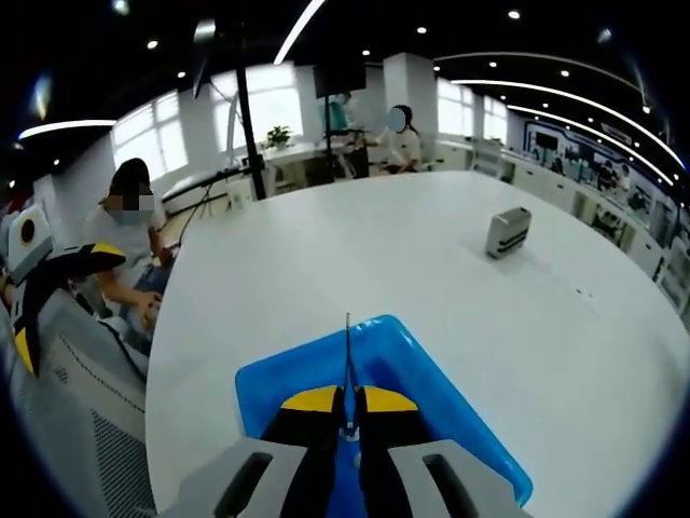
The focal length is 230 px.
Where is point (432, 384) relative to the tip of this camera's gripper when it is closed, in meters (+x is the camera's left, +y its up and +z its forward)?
(-0.050, -0.006, 0.001)

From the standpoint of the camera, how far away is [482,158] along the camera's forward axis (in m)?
2.145

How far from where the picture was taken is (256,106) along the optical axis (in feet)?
9.214

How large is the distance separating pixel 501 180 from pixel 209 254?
9.611 feet

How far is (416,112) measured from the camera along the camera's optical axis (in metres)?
2.995

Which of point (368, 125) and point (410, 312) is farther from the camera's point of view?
point (368, 125)

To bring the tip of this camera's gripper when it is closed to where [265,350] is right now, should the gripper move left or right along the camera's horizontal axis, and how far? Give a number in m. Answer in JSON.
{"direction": "left", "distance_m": 0.084}

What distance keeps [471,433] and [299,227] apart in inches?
16.23

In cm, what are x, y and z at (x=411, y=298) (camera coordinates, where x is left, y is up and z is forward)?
(-7.3, -2.4, 25.1)

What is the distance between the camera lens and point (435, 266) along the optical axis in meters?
0.298

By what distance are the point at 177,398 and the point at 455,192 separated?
744 mm

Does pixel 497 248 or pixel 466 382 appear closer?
pixel 466 382

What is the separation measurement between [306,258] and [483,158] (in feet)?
9.420

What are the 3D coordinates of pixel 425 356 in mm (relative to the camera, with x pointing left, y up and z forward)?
(-50, -51, 134)

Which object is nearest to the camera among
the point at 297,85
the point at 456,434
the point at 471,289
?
the point at 456,434

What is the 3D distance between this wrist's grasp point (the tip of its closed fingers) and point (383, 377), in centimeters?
5.5

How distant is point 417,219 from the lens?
42.3 cm

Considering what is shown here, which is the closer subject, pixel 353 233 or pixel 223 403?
pixel 223 403

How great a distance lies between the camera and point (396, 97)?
9.668 feet

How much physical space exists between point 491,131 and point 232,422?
23.124 feet

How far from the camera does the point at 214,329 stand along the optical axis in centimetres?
22.7

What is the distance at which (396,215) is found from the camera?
0.444 metres

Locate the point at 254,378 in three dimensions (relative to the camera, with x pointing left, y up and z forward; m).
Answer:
(0.062, -0.067, 0.132)

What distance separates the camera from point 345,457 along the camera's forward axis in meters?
0.123

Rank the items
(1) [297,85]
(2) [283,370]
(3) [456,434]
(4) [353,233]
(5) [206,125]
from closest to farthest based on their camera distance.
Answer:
1. (3) [456,434]
2. (2) [283,370]
3. (4) [353,233]
4. (5) [206,125]
5. (1) [297,85]

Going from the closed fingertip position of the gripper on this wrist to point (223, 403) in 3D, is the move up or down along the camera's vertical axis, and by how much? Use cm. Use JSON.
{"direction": "down", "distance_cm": 4.9}

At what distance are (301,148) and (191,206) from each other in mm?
2536
